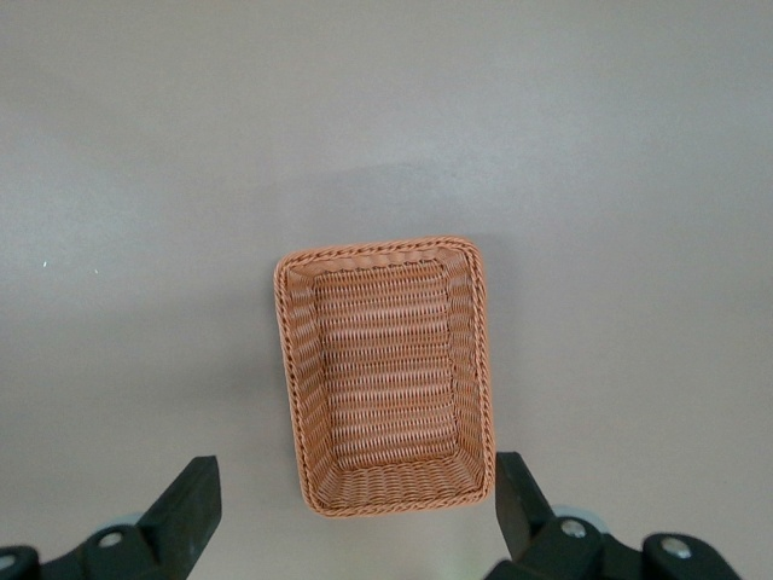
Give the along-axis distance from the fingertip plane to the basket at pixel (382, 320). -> 0.435 m.
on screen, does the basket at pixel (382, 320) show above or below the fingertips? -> Above.
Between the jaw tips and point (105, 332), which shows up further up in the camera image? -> Point (105, 332).
